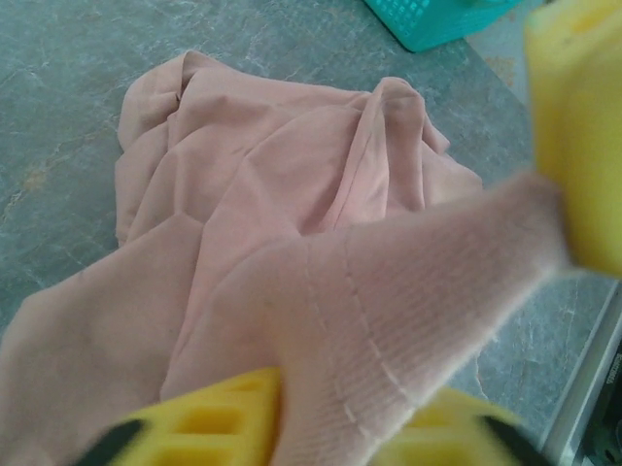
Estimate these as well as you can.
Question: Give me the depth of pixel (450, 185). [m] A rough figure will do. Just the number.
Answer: 0.31

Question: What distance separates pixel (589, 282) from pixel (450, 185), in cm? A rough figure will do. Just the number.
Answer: 24

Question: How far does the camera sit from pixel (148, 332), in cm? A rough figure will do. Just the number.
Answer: 17

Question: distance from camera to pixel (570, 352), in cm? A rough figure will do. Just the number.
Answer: 35

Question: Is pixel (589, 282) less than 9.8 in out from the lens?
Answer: No.

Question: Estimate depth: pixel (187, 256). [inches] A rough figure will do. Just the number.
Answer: 7

